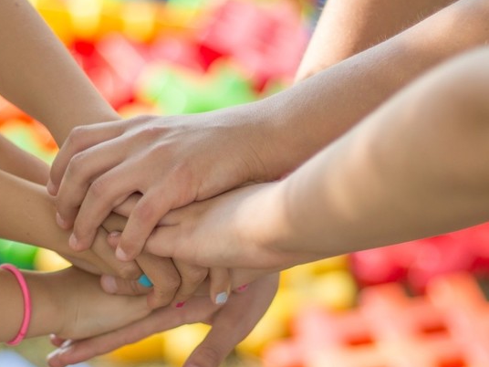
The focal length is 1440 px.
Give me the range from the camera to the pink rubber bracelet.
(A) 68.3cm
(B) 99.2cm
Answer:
B
